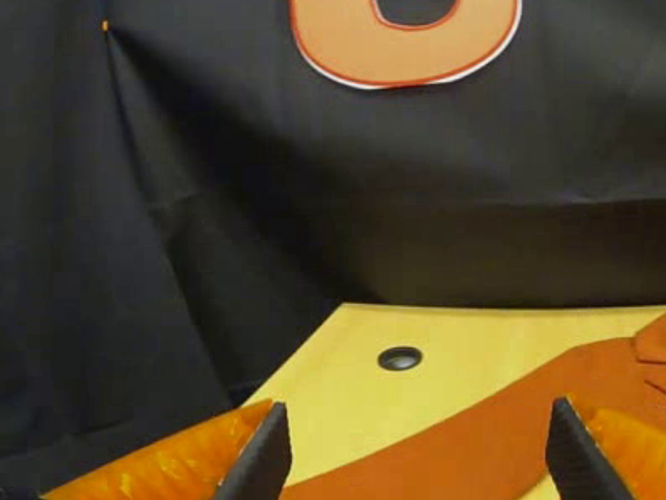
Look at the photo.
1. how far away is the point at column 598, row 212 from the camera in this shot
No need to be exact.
51 cm
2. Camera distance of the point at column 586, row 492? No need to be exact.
11 cm
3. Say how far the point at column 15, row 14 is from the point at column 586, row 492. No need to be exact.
72 cm
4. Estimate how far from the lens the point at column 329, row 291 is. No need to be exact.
75 cm
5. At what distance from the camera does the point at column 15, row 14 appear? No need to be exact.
52 cm
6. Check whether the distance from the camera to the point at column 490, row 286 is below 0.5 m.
no
